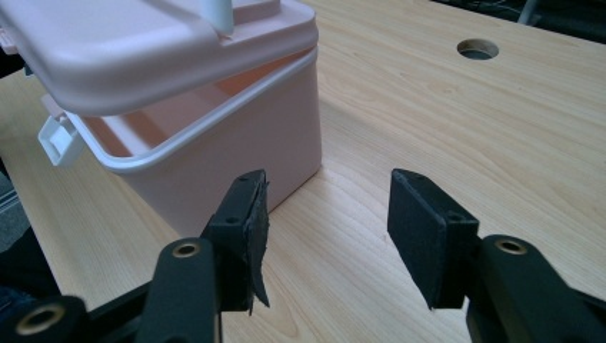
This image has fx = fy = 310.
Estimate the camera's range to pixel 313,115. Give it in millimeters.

approx. 246 mm

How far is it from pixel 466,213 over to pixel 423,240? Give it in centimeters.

approx. 1.3 cm

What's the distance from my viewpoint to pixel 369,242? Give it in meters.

approx. 0.259 m

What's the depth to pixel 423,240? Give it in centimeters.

approx. 7.9 cm

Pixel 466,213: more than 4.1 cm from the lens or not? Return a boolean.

true

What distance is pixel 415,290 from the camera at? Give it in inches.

approx. 9.1 in

